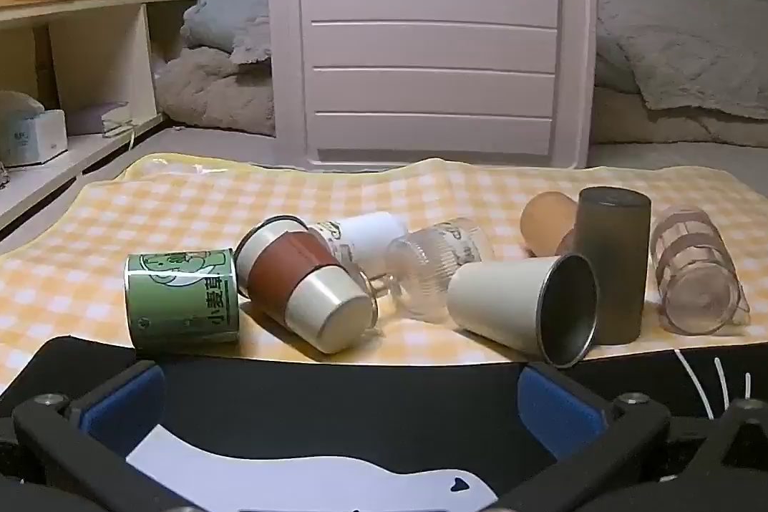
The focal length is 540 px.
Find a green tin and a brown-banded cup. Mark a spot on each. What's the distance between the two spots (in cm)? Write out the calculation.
Green tin: at (182, 293), depth ≈ 37.2 cm
Brown-banded cup: at (308, 286), depth ≈ 40.0 cm
Offset in the image plane ≈ 8.9 cm
Depth offset = 40.0 - 37.2 = 2.8 cm
Total distance = sqrt(offset in the image plane^2 + depth offset^2) = sqrt(8.9^2 + 2.8^2) = 9.3 cm
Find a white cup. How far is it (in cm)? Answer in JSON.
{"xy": [368, 235], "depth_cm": 48.2}
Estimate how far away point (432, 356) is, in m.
0.40
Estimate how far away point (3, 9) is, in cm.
56.7
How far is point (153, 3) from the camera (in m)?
1.08
